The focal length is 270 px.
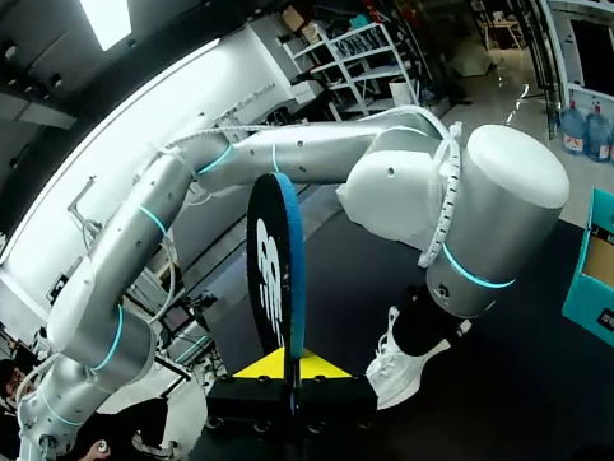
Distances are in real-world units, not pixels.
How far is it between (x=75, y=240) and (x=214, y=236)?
4.07 metres

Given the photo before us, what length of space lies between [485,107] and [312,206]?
312.5cm

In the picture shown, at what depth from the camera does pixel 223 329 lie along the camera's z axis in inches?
35.92

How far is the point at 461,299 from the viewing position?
0.776ft

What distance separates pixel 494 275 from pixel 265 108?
4998 mm

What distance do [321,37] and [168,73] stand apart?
259.4 cm

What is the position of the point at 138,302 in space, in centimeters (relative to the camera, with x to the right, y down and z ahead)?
(-141.7, 58.5, 186.6)

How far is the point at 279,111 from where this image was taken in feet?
11.45

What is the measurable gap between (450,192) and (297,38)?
17.848ft

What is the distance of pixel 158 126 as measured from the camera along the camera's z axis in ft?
12.58

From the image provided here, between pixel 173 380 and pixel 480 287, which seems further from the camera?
pixel 173 380

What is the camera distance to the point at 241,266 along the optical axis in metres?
1.19

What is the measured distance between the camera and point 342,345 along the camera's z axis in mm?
641

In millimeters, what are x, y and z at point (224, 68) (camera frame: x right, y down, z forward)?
(-1430, -2980, 4045)

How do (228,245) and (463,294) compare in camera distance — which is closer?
(463,294)

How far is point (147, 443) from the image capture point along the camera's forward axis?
1129mm

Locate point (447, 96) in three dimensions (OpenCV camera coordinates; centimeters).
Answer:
(194.9, -188.3, 299.3)

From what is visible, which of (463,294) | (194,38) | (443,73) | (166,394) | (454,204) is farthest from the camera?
(194,38)

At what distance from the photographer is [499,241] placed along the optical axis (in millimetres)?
171

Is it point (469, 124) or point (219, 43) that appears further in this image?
point (219, 43)

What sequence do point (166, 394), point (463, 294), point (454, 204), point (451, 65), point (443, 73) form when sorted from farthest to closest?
point (451, 65), point (443, 73), point (166, 394), point (463, 294), point (454, 204)

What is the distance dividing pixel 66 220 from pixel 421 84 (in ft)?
19.62

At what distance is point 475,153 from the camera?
0.17m
